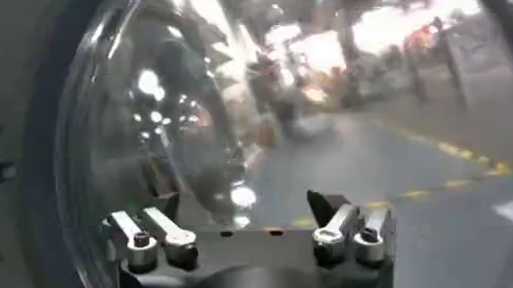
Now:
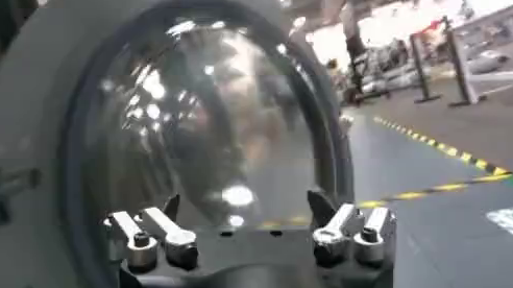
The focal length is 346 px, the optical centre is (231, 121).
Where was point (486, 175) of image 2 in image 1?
[489, 171]
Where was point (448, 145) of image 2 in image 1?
[449, 144]
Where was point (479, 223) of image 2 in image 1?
[484, 218]
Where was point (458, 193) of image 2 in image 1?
[462, 189]
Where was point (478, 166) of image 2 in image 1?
[479, 163]
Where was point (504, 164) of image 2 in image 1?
[505, 159]
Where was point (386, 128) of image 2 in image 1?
[385, 130]
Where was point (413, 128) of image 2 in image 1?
[412, 129]
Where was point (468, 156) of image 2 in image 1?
[469, 153]
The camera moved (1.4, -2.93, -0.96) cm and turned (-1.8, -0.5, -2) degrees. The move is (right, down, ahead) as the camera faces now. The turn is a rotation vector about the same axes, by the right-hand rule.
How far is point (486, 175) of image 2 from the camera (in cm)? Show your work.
Same point in image 1: (489, 171)
Lens distortion: small
Corrected for the turn = (489, 171) rotated by (1.8, 0.5, 2) degrees = (491, 169)
Shift in y = 169 - 175 = -6 px, too small to triangulate
Estimated depth ≈ 162.4 cm
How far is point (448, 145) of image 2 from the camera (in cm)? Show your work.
Same point in image 1: (449, 144)
Lens distortion: small
Corrected for the turn = (449, 144) rotated by (1.8, 0.5, 2) degrees = (452, 141)
Shift in x = 452 - 448 = 4 px, too small to triangulate
Estimated depth ≈ 234.8 cm
